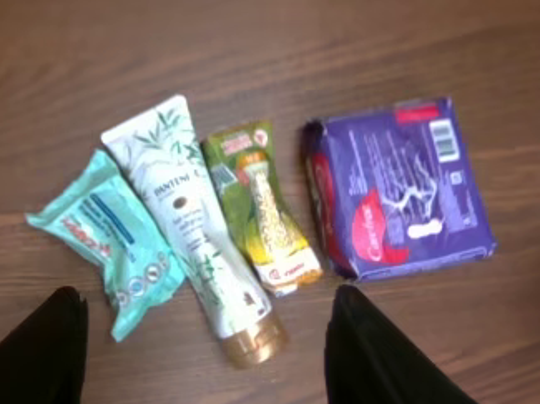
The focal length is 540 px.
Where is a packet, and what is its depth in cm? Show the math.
Position in the image: (98, 216)
Endpoints: (67, 188), (154, 304)
Apparent size = sqrt((154 - 67)^2 + (304 - 188)^2) = 145 px
Physical size ≈ 11.2 cm
Depth = focal length * physical size / apparent size = 540 * 11.2 / 145 = 41.7 cm
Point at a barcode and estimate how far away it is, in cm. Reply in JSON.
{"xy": [441, 130], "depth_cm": 43.2}
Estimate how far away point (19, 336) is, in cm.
7.7
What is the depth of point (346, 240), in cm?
40.7
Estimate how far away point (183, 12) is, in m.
0.49
